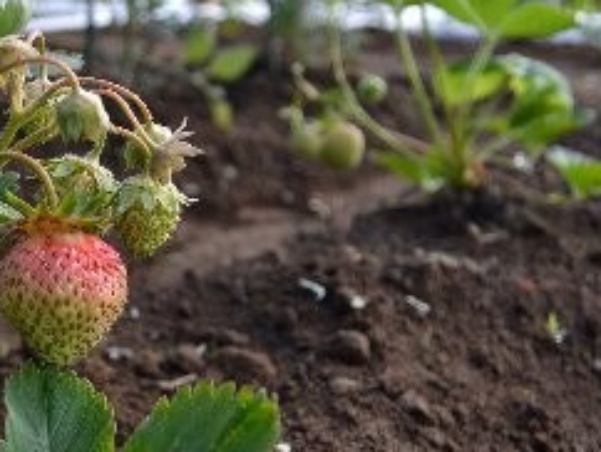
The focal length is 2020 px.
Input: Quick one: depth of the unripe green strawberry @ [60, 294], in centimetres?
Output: 43.8
